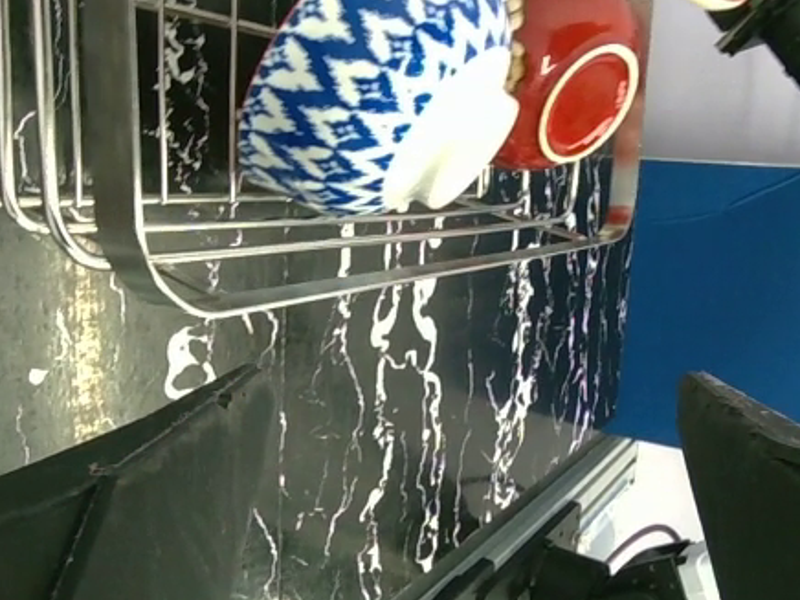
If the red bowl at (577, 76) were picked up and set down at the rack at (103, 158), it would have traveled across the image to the left.
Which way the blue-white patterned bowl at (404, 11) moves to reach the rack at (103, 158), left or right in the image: left.
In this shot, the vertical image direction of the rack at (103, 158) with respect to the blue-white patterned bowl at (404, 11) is down.
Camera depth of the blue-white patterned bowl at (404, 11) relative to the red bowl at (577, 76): closer.
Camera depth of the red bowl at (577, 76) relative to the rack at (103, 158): farther.
